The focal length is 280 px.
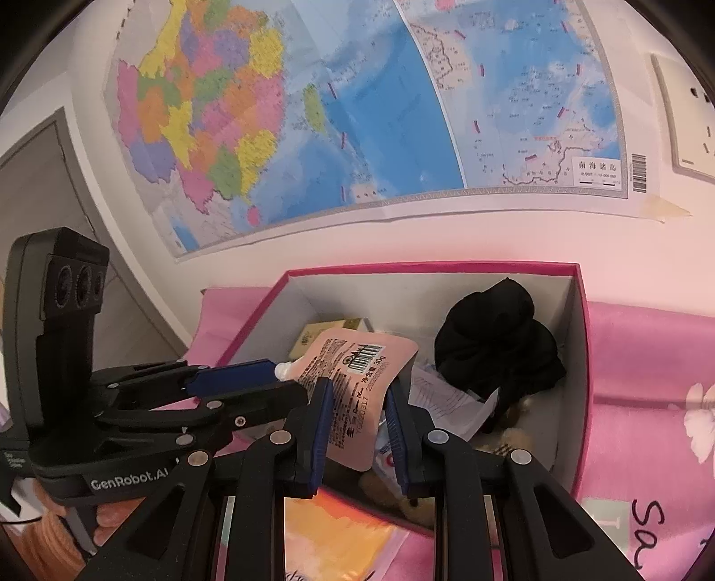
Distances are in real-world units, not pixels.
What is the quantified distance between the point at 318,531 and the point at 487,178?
26.4cm

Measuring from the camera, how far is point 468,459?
7.0cm

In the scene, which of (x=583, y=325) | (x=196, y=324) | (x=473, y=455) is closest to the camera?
(x=473, y=455)

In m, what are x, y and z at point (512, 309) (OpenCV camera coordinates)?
(0.104, -0.001, 0.166)

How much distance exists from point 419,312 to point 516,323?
0.315 ft

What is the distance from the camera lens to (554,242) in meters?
0.171

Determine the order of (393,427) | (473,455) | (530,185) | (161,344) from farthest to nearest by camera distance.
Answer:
(161,344) > (530,185) > (393,427) > (473,455)

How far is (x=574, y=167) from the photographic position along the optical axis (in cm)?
12.4

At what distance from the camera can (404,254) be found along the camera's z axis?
263 mm

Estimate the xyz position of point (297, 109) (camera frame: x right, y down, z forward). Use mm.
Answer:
(-56, -185, 198)

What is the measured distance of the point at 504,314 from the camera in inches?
6.59

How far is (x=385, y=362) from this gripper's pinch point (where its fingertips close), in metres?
0.018

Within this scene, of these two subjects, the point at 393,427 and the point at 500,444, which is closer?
the point at 393,427

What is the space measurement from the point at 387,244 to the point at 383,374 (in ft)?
0.547

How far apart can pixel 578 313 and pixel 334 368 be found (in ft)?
0.506

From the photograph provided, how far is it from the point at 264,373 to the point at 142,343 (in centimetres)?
142.0

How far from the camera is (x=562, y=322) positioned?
17.0 centimetres

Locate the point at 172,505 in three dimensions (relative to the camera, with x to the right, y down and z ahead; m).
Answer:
(-0.051, 0.053, 0.048)

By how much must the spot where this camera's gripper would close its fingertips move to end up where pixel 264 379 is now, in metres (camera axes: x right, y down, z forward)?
(-0.060, 0.006, 0.034)

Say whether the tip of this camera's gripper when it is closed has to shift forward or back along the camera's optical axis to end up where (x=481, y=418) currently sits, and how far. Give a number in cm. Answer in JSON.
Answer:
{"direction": "forward", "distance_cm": 2.0}

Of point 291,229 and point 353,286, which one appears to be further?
point 291,229

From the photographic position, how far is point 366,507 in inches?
4.73

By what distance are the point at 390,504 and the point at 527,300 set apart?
163mm

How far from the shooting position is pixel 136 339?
106.8cm

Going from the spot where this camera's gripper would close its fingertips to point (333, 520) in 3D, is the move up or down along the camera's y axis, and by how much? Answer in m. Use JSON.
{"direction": "down", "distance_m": 0.091}

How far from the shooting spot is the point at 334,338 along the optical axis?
0.167 metres

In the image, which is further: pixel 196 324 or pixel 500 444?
pixel 196 324
